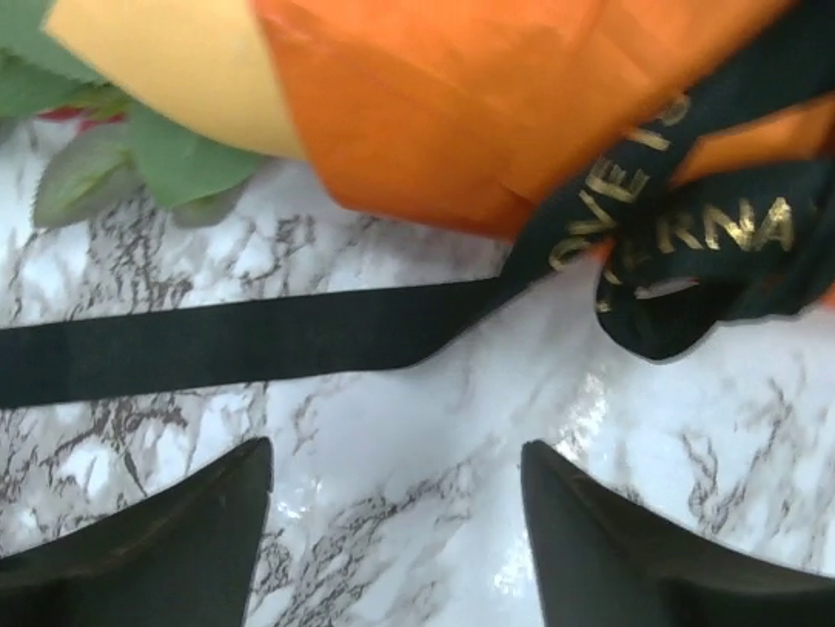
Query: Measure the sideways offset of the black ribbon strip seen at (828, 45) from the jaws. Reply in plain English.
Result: To be in line with the black ribbon strip seen at (828, 45), the fingertips should slide 0.085 m right.
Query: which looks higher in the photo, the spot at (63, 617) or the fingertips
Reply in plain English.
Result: The fingertips are higher in the photo.
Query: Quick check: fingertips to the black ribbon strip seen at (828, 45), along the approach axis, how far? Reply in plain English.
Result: Along where the gripper points, the separation between its tips and the black ribbon strip seen at (828, 45) is 0.041 m.
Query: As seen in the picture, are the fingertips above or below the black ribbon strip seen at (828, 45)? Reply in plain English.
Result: The fingertips appear below the black ribbon strip seen at (828, 45) in the picture.
